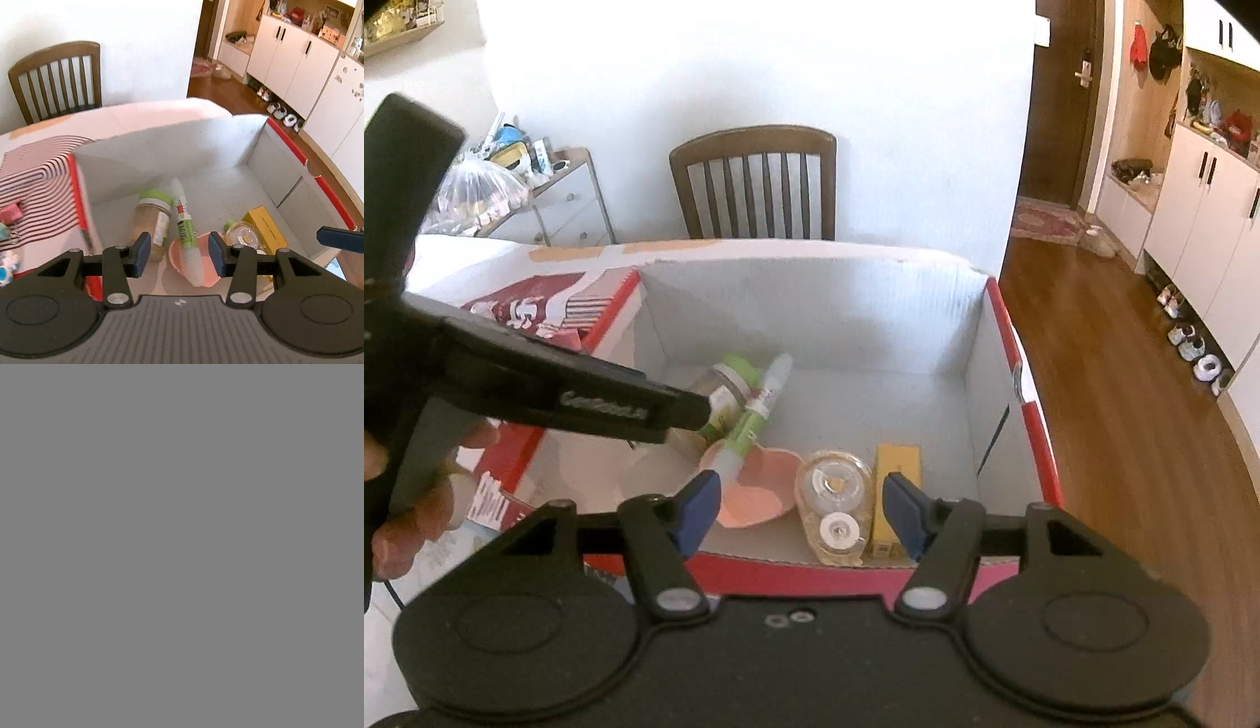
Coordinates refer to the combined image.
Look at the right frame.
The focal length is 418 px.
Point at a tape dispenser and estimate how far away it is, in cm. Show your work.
Location: (835, 499)
Edges: (797, 509), (872, 509)
Apparent size = 872 - 797 = 75 px
Physical size: about 4.6 cm
Distance = focal length * physical size / apparent size = 418 * 4.6 / 75 = 25.6 cm
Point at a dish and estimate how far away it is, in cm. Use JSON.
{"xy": [756, 493], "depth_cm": 25.5}
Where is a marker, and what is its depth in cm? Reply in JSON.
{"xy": [751, 426], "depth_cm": 27.7}
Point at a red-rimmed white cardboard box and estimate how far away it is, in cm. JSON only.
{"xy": [813, 303], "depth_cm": 31.2}
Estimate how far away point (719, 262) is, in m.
0.30
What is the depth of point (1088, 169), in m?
1.99
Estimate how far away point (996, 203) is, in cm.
102.6
